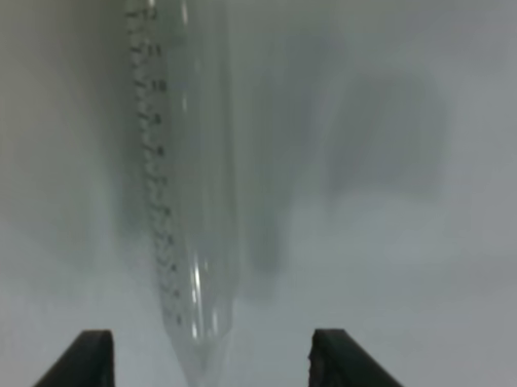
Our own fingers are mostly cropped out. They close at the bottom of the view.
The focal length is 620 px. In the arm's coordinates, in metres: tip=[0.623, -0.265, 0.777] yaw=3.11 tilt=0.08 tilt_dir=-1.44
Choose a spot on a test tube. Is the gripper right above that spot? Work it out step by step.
Test tube: pixel (188, 194)
Spot straight below the gripper: (197, 291)
Gap right in the picture ≈ -0.002 m
Gap up in the picture ≈ 0.025 m
Picture right, in the arm's axes = (cos(yaw), sin(yaw)) = (cos(3.11), sin(3.11)) = (-1.000, 0.032)
Picture up, in the arm's axes = (-sin(yaw), cos(yaw)) = (-0.032, -1.000)
Move = gap right · picture right + gap up · picture up = -0.002 · (-1.000, 0.032) + 0.025 · (-0.032, -1.000) = (0.001, -0.025) m
Target = tip + move = (0.623, -0.265) + (0.001, -0.025) = (0.624, -0.290) m
Length of the move = √(0.001² + (-0.025)²) = 0.025 m
Lined up (within 0.02 m)? 0.025 ≥ 0.02, so no
